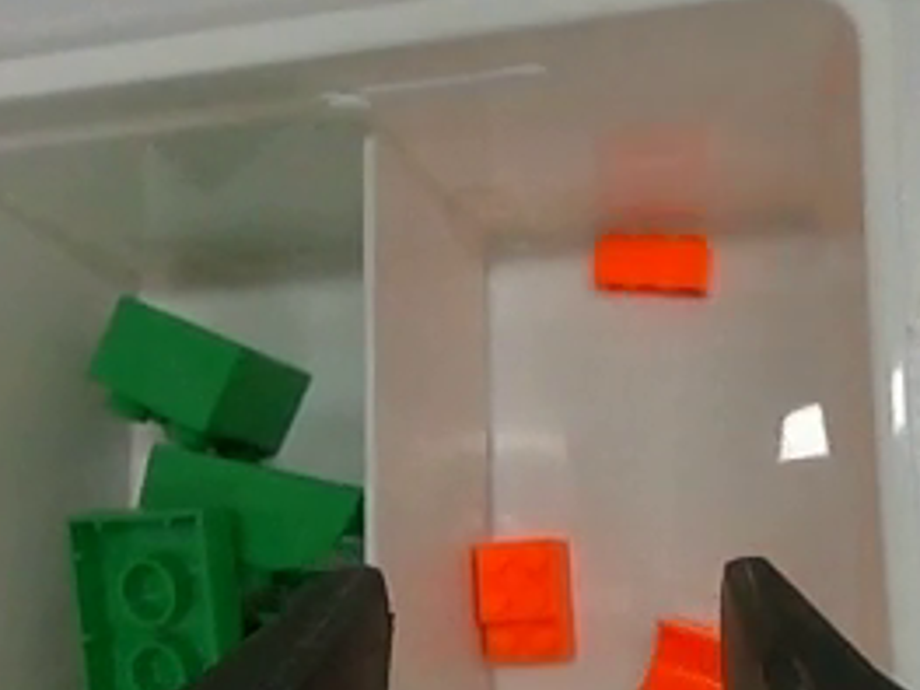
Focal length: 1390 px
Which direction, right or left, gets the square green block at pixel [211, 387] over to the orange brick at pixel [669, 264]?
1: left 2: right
2: right

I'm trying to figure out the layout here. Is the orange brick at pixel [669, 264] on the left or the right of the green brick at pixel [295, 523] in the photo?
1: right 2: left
1: right

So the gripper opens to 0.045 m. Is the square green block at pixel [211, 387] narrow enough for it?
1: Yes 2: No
1: Yes

